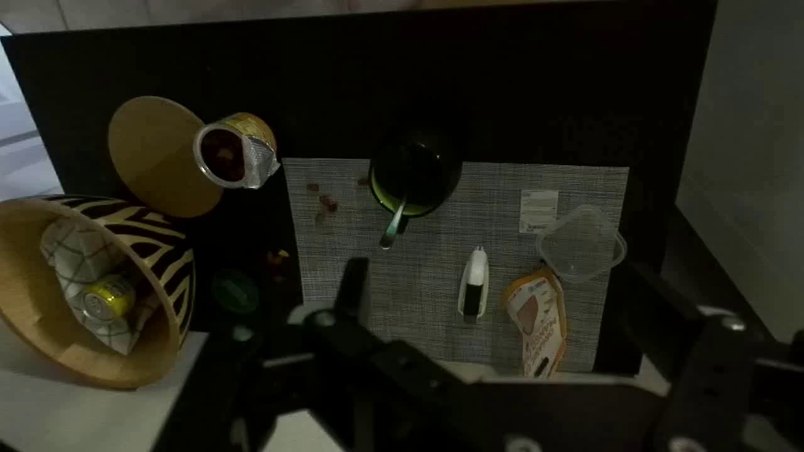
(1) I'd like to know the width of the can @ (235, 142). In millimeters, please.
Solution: 106
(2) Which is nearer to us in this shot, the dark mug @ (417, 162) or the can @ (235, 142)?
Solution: dark mug
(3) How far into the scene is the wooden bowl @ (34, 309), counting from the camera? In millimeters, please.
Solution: 707
